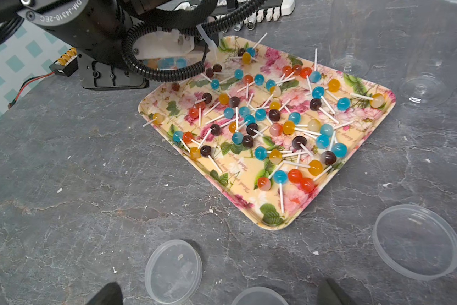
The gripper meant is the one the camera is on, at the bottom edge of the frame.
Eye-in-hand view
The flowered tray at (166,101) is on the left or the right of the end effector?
Left, as far as I can tell.
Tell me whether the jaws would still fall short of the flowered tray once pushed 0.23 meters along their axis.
Yep.
